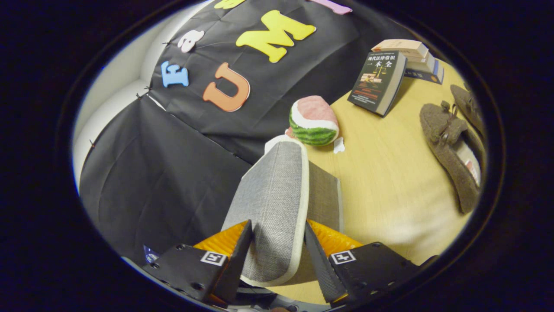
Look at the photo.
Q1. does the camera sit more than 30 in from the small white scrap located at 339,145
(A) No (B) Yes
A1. A

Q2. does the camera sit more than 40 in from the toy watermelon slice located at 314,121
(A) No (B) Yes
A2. A

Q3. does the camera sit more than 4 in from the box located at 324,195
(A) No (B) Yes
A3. B

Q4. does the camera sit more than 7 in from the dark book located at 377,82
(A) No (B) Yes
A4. B

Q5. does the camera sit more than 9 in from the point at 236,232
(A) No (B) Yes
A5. A

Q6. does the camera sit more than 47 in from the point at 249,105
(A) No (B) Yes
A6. A

